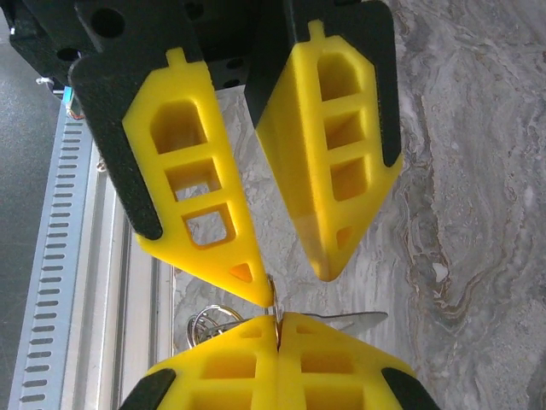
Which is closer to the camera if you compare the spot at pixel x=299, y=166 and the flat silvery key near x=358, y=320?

spot at pixel x=299, y=166

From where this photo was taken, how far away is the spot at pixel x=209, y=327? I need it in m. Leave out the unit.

0.315

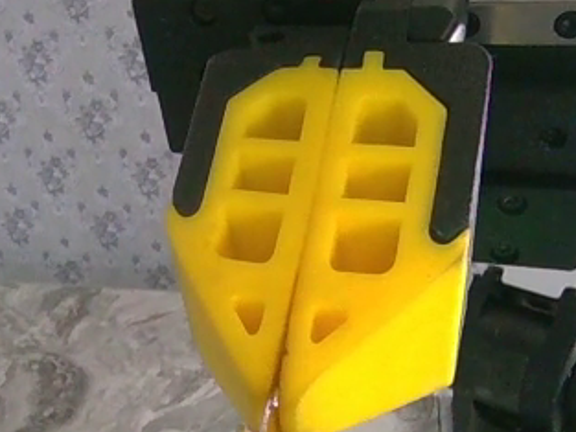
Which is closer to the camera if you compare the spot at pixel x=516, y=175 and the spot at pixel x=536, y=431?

spot at pixel x=516, y=175

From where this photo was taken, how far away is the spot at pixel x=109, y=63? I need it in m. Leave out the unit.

0.758

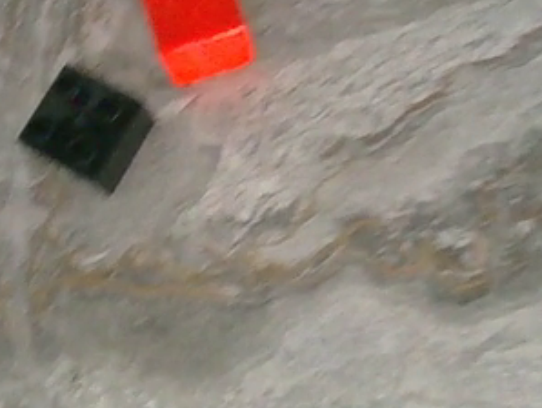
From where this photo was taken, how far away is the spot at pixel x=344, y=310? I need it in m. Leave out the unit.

0.233

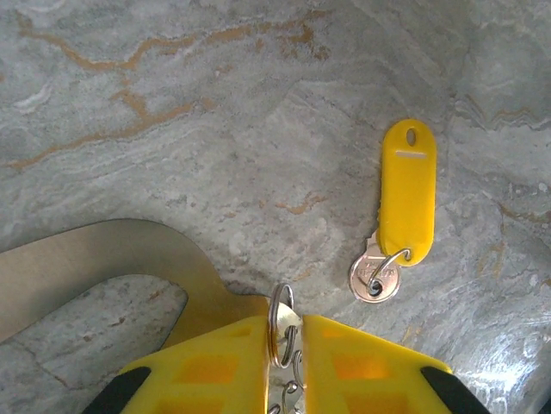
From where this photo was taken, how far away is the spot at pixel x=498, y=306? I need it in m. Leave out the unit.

0.141

